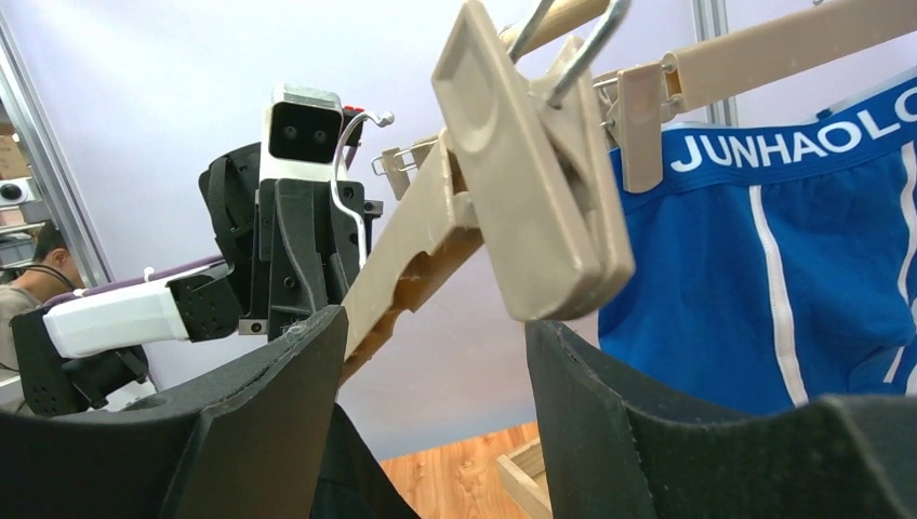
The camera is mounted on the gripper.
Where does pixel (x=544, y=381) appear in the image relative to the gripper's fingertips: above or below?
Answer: Below.
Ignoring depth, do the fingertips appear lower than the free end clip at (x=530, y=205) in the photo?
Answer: Yes.
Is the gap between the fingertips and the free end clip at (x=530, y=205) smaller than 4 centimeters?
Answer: No.
